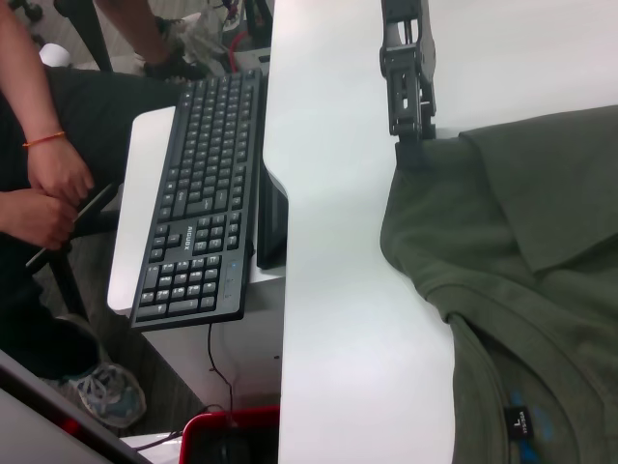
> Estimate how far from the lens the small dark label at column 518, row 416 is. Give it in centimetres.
30cm.
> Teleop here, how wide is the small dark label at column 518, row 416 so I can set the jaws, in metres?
I'd put it at 0.01m.
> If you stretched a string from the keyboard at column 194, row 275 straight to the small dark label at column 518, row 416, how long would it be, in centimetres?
Around 43cm, point to point.
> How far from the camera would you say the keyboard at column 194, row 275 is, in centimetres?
Somewhere near 66cm.
